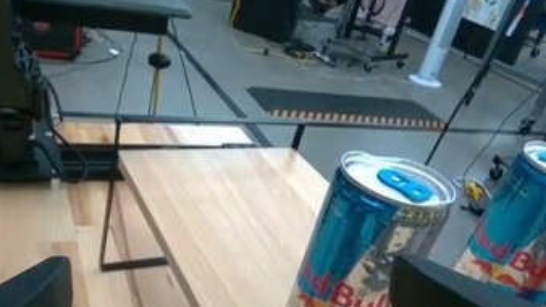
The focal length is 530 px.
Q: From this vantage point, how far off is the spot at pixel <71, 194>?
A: 649 millimetres
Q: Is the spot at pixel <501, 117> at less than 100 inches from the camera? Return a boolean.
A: false
